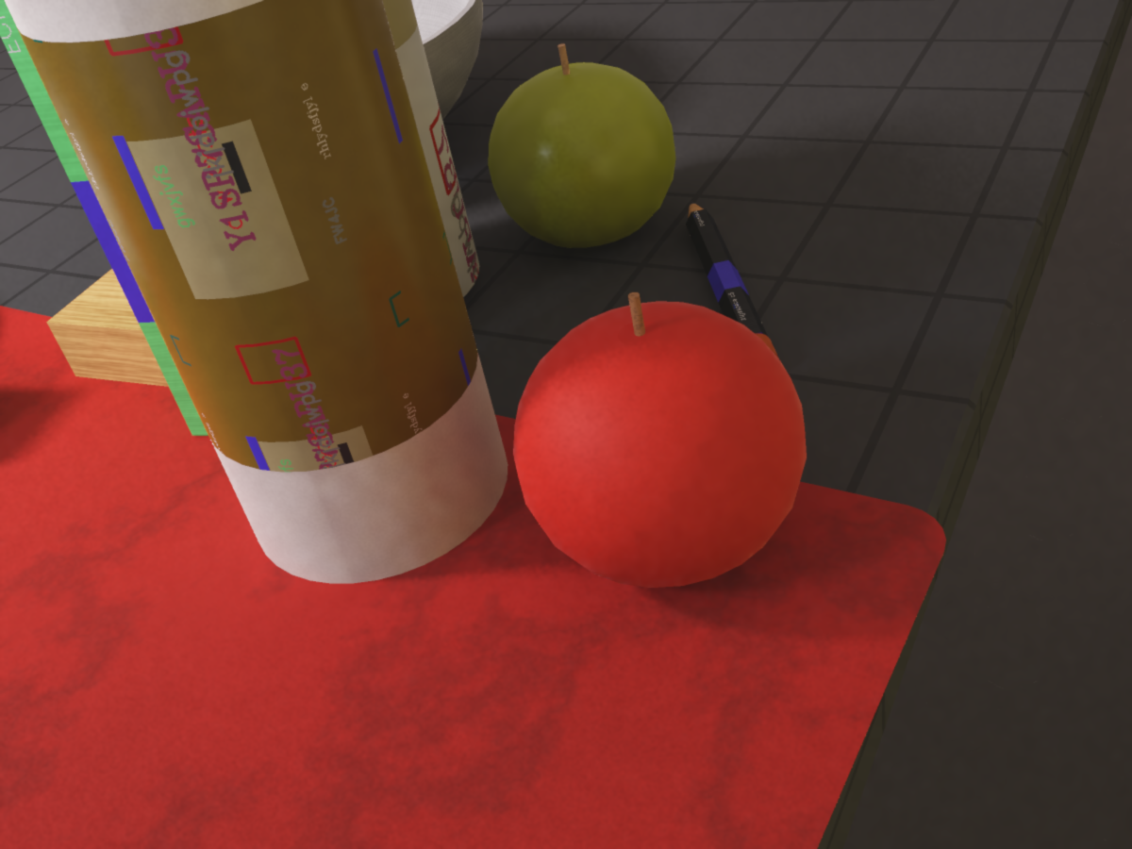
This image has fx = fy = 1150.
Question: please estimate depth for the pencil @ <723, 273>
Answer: Around 38.3 centimeters

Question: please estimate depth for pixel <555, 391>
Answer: Around 26.1 centimeters

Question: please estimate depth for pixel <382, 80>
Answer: Around 25.3 centimeters

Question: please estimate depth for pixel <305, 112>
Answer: Around 23.7 centimeters

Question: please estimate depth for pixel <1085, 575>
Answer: Around 135.0 centimeters

